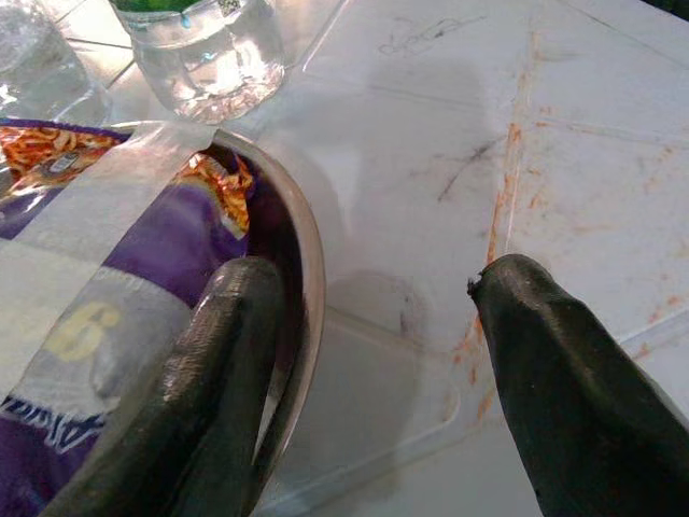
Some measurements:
The distance from the camera to the point at (x=290, y=389) is four inches.
Measured point to point, the metal bowl @ (x=310, y=279) and the point at (x=206, y=275) are one inch apart.
The estimated distance from the point at (x=67, y=148) to the point at (x=674, y=227) is eight inches.
The camera is separated from the point at (x=366, y=179) by seven inches.
Seen from the camera, the metal bowl @ (x=310, y=279) lies at a depth of four inches.
Seen from the camera, of the point at (x=67, y=148) and the point at (x=17, y=307) the further one is the point at (x=67, y=148).
